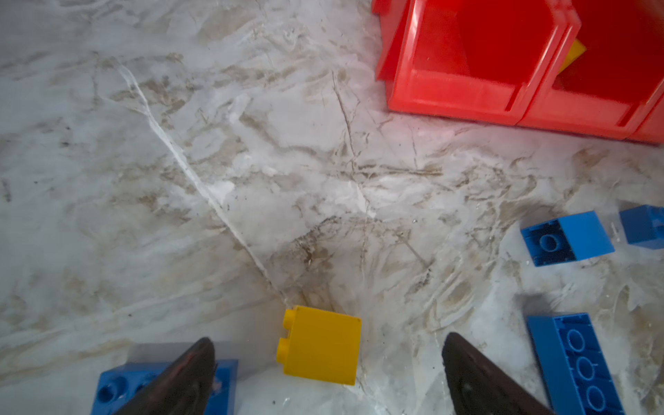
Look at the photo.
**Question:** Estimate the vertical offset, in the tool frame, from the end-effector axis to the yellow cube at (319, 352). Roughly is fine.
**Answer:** For the arm to point straight at the yellow cube at (319, 352), its up/down shift in the gripper's own frame is 3 cm down.

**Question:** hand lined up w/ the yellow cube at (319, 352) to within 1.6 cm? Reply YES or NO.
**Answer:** NO

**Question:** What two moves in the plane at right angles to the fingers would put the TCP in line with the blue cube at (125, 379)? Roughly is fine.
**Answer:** Lining up the fingers on the blue cube at (125, 379) means moving them 10 cm left and 3 cm down.

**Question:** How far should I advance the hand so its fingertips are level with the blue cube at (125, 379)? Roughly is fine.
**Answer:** To be level with the blue cube at (125, 379), the gripper must still advance 1 cm.

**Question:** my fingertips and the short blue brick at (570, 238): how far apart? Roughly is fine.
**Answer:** From the fingertips, the distance to the short blue brick at (570, 238) comes to 20 cm.

